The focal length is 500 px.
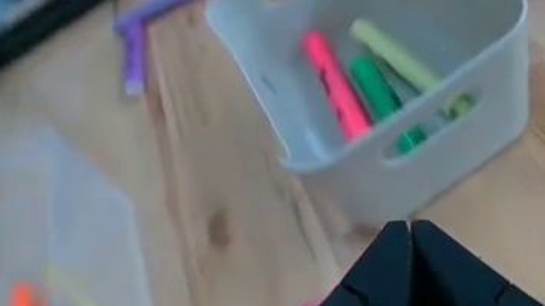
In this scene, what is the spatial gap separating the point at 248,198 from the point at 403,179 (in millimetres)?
132

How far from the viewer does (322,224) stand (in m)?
0.302

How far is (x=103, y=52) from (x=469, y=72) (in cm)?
48.5

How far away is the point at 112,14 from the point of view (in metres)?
0.649

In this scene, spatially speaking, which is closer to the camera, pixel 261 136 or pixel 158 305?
pixel 158 305

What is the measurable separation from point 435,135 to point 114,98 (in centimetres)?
37.4

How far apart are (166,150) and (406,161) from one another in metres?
0.244

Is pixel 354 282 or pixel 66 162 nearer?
pixel 354 282

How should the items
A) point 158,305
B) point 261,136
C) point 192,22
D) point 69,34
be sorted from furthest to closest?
point 69,34 > point 192,22 > point 261,136 > point 158,305

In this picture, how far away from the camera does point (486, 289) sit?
67 millimetres

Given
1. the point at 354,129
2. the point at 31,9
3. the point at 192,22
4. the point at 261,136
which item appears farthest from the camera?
the point at 31,9

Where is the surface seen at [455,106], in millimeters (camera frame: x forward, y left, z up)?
(230, -89, 23)

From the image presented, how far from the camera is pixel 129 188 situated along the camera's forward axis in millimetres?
424

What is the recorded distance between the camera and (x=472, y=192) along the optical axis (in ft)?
0.850

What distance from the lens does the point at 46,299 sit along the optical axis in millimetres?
395

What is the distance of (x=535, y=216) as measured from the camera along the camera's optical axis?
232 millimetres

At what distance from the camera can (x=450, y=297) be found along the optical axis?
2.63 inches

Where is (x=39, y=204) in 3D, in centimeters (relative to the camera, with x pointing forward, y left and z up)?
(47.7, 20.1, -4.5)

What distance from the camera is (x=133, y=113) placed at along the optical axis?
489mm

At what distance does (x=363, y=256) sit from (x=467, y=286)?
0.020m

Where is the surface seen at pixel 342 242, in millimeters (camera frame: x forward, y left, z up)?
(287, -41, -52)

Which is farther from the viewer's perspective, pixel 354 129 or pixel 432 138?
pixel 354 129

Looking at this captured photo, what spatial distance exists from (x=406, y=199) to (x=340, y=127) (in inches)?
3.12
